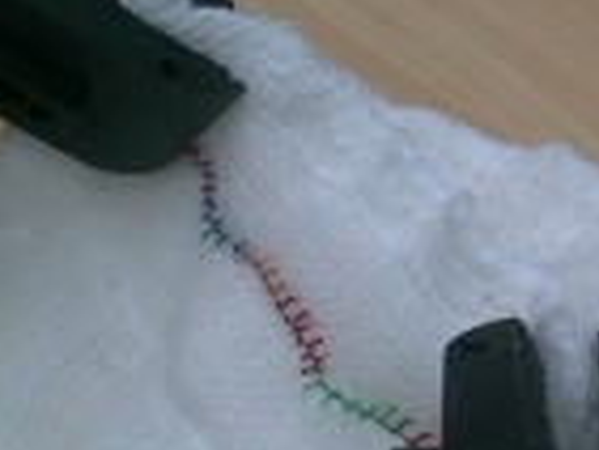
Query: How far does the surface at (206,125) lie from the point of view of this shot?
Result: ~12.8 cm
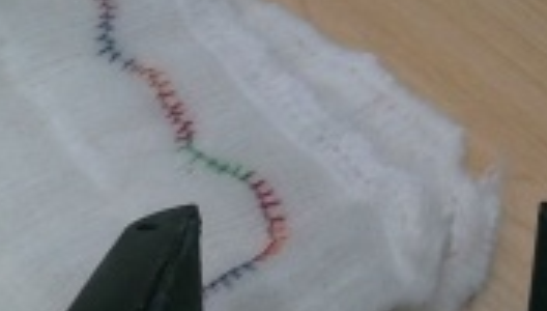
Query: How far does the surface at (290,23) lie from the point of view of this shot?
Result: ~17.6 cm
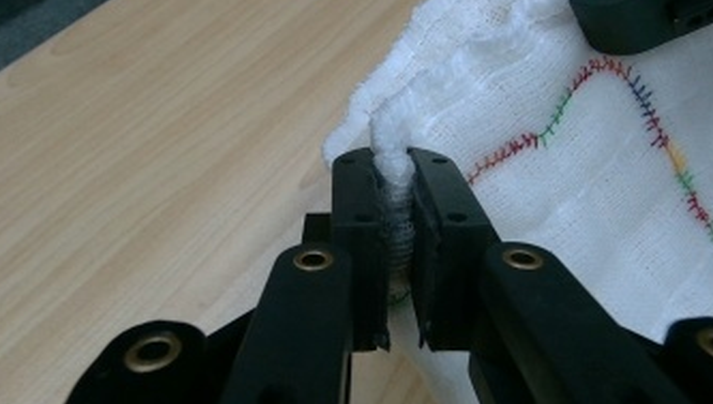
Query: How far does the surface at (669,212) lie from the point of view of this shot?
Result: ~13.2 cm
